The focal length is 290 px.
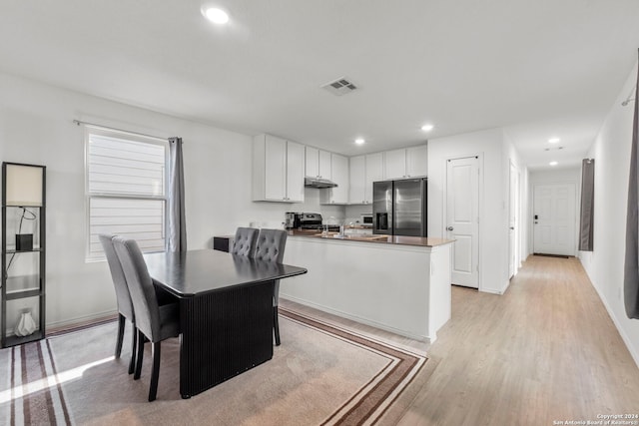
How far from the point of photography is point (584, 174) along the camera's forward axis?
16.4 feet

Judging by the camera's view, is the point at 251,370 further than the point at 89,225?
No

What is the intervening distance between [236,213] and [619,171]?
460cm

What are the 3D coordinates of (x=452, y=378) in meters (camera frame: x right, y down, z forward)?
(0.95, 1.18, 2.05)

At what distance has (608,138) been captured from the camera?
11.4 feet

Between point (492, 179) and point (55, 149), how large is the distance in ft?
17.4

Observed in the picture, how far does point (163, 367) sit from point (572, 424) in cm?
265

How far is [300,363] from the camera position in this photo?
87.7 inches

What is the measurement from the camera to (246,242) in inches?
121

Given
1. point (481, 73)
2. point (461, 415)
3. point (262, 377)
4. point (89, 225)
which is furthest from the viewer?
point (89, 225)

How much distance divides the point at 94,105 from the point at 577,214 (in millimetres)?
10372

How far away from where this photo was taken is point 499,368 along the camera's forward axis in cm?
218

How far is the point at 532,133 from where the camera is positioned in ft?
14.2

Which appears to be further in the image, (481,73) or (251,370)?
(481,73)

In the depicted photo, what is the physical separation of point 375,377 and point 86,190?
3400mm

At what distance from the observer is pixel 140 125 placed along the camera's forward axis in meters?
3.47

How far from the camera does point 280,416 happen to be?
166cm

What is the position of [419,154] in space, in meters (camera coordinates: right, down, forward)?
(1.83, -1.07, 5.25)

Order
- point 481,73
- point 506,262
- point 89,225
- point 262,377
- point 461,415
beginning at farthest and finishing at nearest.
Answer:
point 506,262, point 89,225, point 481,73, point 262,377, point 461,415

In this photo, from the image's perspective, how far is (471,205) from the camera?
14.5 feet

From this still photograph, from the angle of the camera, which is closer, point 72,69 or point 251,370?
point 251,370

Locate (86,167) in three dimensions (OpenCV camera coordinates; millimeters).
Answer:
(-2514, -495, 3111)

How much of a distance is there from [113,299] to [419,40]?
13.1ft
